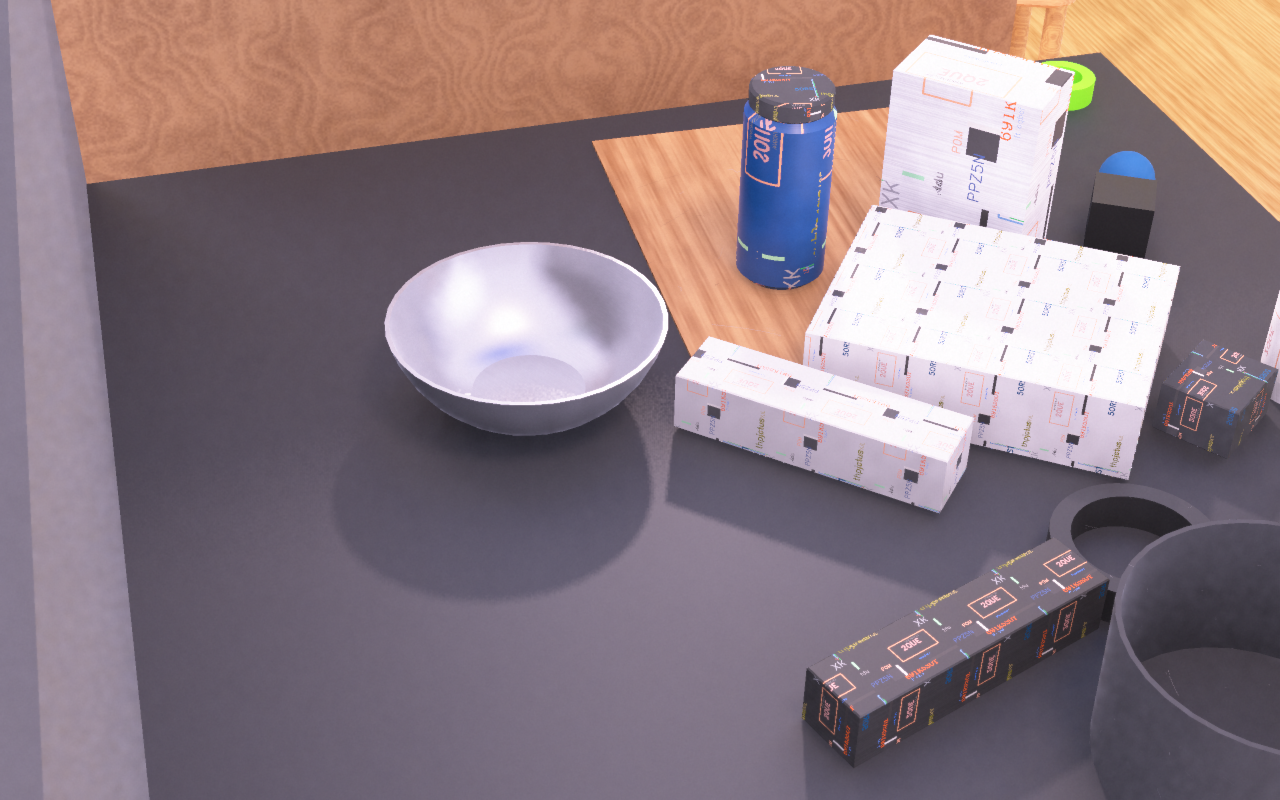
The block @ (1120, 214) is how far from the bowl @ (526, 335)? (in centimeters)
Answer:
About 44 cm.
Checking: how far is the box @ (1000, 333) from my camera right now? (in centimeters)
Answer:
About 117 cm.
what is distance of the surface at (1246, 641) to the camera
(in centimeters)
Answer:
About 103 cm.
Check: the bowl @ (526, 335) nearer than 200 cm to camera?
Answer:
Yes.
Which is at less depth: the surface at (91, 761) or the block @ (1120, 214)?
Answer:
The surface at (91, 761).
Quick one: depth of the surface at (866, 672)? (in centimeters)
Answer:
About 97 cm.
